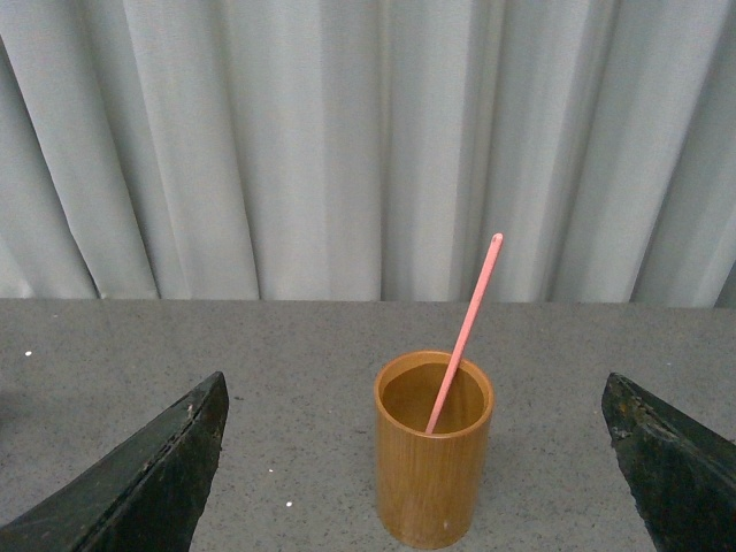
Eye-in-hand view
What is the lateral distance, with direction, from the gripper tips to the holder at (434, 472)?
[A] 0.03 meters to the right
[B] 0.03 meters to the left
A
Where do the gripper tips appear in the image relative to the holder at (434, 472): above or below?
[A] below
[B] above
B
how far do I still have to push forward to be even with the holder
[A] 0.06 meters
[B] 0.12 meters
B
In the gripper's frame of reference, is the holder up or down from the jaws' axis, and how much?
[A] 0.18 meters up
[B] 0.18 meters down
B
